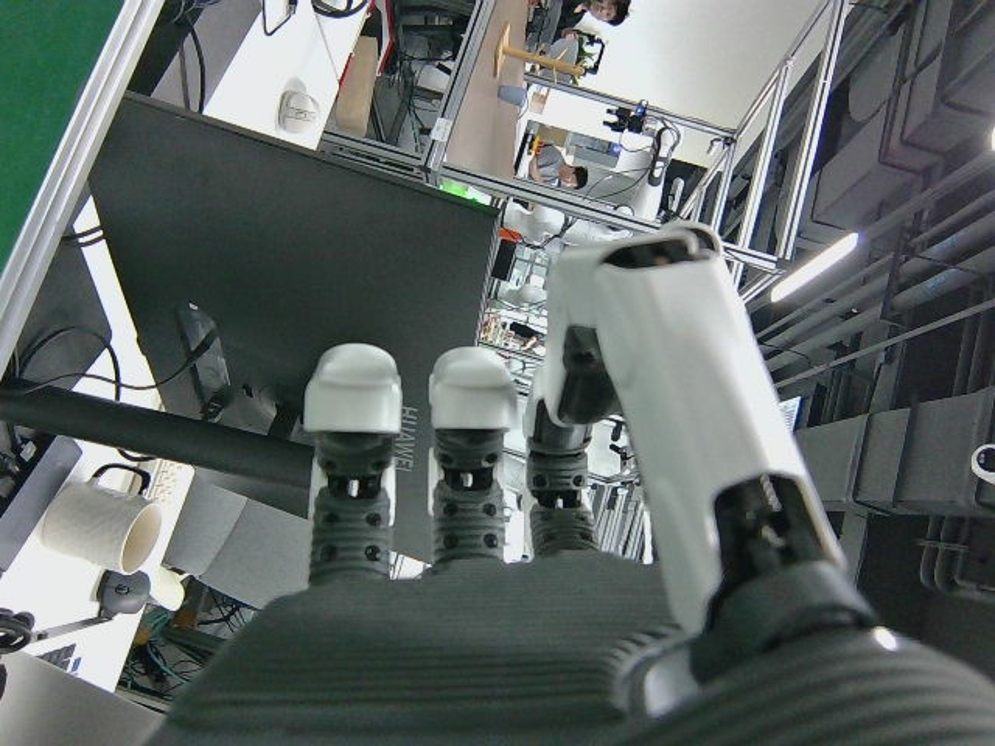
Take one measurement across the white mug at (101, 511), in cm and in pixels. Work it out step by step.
True size ≈ 12.5 cm
Edges: (58, 496), (159, 531)
Size in pixels = √((159 − 58)² + (531 − 496)²) = 107 px
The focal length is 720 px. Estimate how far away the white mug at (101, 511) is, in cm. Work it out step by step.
Depth = focal length × true size ÷ size in pixels = 720 × 12.5 ÷ 107 = 84.1 cm
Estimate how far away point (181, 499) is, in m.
1.09
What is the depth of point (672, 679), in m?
0.09
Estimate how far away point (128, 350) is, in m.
0.83
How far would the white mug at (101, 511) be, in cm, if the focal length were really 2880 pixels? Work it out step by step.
Depth = focal length × true size ÷ size in pixels = 2880 × 12.5 ÷ 107 = 336.4 cm
